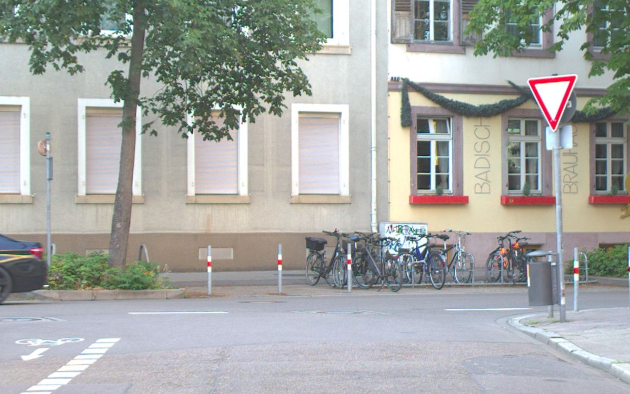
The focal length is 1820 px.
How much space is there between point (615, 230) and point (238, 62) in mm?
13088

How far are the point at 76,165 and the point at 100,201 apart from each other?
37.5 inches

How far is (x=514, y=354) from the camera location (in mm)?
19864

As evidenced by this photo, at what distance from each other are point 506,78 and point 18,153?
474 inches

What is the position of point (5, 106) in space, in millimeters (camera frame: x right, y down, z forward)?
(-6673, -1941, 39464)

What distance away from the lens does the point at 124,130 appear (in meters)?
40.5

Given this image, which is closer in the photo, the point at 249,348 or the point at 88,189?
the point at 249,348

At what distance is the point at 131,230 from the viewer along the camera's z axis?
34.4 m

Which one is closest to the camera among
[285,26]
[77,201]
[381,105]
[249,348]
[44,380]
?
[44,380]

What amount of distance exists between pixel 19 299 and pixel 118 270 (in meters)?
4.48

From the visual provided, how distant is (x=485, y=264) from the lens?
38.4m

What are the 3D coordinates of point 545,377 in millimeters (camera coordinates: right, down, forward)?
(2110, 1645, 16692)

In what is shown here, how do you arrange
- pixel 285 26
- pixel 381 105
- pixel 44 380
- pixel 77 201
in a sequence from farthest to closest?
1. pixel 381 105
2. pixel 77 201
3. pixel 285 26
4. pixel 44 380

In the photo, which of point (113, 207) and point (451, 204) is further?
point (451, 204)

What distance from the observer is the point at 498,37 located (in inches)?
1723

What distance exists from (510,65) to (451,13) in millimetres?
1902

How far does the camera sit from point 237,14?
34962mm

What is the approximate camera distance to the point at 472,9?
43798 mm

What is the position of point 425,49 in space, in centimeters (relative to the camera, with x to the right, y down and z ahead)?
(261, -345, 4319)

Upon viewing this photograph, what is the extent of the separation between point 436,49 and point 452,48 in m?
0.41

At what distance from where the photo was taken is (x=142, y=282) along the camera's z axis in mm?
33582

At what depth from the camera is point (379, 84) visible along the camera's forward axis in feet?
140

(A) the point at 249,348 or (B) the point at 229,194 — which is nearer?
(A) the point at 249,348
